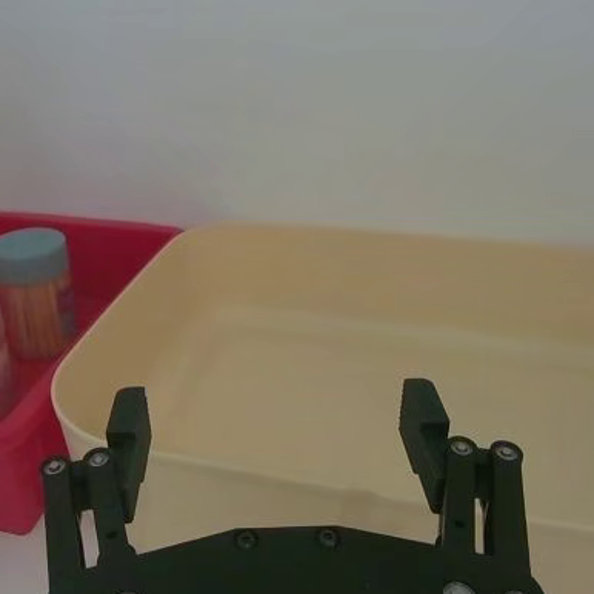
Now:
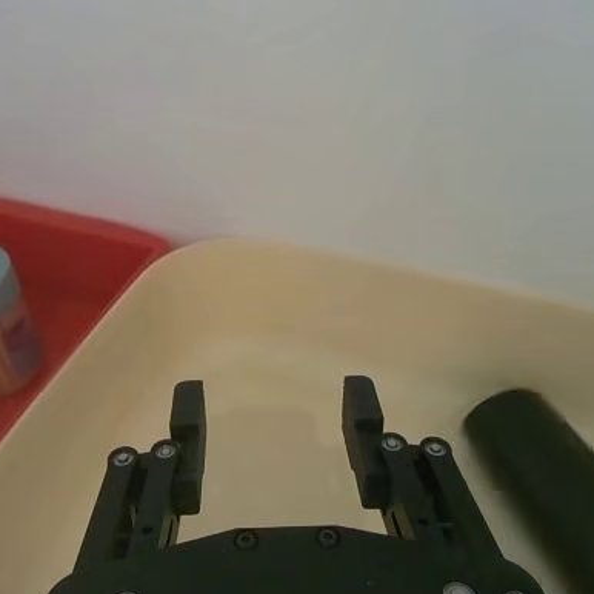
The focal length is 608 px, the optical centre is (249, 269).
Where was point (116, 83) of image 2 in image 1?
[142, 109]
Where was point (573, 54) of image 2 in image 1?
[467, 60]
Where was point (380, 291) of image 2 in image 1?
[352, 254]
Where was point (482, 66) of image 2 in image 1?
[411, 73]
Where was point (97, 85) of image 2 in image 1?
[126, 112]
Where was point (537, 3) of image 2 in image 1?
[442, 29]
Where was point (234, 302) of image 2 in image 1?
[236, 277]
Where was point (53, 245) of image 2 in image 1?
[80, 245]
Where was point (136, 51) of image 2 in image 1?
[161, 83]
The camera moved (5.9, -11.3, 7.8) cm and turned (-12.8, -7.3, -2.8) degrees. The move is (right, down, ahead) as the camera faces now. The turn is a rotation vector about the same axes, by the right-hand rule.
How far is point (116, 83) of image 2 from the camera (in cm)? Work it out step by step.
Same point in image 1: (142, 109)
Lens distortion: small
Corrected for the turn = (142, 109) rotated by (12.8, 7.3, 2.8) degrees = (227, -48)
Disparity in y = -48 − 83 = -131 px
Pixels from centre = -48 − 269 = -317 px
Depth = (focal length × move down − pixels from centre × move ahead) ÷ disparity = (608 × (-11.3) − (-317) × 7.8) ÷ (-131) = (-6870.4 − (-2472.6)) ÷ (-131) = -4397.8 ÷ (-131) = 33.6 cm
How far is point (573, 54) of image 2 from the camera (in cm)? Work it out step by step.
Same point in image 1: (467, 60)
Lens distortion: small
Corrected for the turn = (467, 60) rotated by (12.8, 7.3, 2.8) degrees = (607, -112)
Disparity in y = -112 − 54 = -166 px
Pixels from centre = -112 − 269 = -381 px
Depth = (focal length × move down − pixels from centre × move ahead) ÷ disparity = (608 × (-11.3) − (-381) × 7.8) ÷ (-166) = (-6870.4 − (-2971.8)) ÷ (-166) = -3898.6 ÷ (-166) = 23.5 cm
